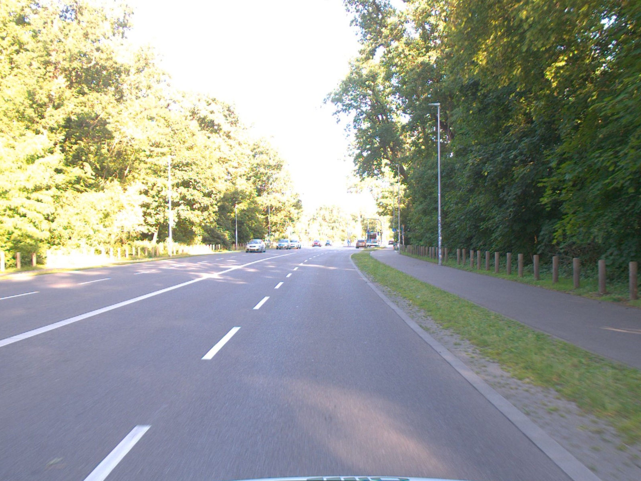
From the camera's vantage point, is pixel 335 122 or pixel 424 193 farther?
pixel 335 122

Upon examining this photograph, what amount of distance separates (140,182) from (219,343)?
51.8m

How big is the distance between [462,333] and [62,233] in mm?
36484

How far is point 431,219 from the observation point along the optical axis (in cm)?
4296

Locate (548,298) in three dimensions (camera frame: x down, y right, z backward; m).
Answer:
(1.42, 5.90, -16.70)

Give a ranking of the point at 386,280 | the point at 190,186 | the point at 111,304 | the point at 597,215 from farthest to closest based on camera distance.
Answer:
1. the point at 190,186
2. the point at 386,280
3. the point at 597,215
4. the point at 111,304

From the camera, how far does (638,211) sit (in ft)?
53.1

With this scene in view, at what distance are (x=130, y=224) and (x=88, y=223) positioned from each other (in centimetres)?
511

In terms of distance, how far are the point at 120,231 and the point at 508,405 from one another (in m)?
48.5

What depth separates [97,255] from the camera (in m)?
45.0

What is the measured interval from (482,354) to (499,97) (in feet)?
56.9

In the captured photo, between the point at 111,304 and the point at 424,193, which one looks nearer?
the point at 111,304

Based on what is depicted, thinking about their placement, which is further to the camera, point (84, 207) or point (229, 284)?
point (84, 207)

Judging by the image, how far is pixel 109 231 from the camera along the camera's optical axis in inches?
1727

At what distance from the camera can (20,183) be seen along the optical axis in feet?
110

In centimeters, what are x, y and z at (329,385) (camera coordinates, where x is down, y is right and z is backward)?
(149, 10, -696)

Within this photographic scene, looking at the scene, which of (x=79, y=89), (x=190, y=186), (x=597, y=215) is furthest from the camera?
(x=190, y=186)

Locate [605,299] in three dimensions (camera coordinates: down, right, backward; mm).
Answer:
(1352, 6843, -15502)

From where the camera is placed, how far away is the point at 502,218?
24741 millimetres

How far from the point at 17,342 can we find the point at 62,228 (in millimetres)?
36829

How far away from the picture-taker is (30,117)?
1574 inches

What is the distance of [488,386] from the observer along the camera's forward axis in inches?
278

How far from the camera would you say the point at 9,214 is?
1356 inches
